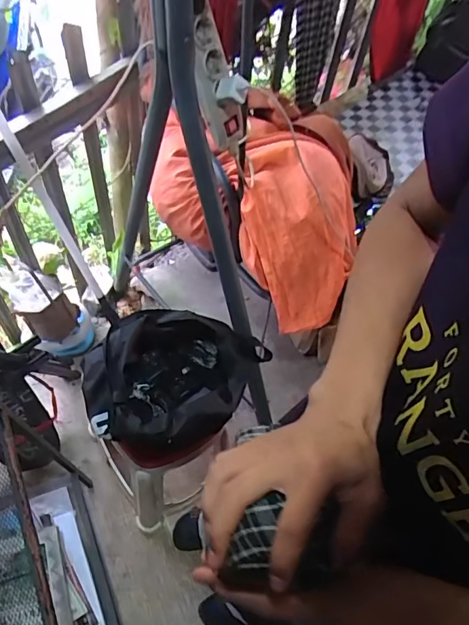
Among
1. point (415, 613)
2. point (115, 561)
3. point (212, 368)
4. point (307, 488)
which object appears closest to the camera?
point (307, 488)

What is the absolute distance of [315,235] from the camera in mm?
1160

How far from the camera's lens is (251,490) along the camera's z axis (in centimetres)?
28.0

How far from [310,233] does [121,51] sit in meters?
0.705

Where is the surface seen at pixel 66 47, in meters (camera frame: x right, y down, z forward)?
(-0.368, -0.538, 1.095)

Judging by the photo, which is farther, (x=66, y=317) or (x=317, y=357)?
(x=317, y=357)

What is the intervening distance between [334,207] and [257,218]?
0.615ft

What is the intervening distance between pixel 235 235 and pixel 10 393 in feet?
2.421

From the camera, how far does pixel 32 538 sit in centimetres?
63.8

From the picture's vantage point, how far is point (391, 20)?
5.647 feet

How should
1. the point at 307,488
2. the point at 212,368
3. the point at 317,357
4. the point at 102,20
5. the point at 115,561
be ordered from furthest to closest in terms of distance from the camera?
the point at 317,357
the point at 102,20
the point at 115,561
the point at 212,368
the point at 307,488

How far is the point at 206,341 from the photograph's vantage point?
1.014 meters

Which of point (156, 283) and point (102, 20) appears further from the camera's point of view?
point (156, 283)

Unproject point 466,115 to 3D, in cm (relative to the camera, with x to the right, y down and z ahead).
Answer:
(15.2, -12.3, 37.2)

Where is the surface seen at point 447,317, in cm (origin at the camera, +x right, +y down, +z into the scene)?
(14.2, 1.1, 34.2)

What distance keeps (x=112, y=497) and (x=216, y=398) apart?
635 mm

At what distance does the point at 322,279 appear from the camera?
3.956 feet

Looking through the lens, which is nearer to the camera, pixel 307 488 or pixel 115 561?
pixel 307 488

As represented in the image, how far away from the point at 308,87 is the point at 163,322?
1.114m

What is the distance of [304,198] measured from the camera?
1.174 meters

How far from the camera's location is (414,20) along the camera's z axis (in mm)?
1877

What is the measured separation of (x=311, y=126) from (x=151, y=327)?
70.6 cm

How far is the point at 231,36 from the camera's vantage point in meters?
1.703
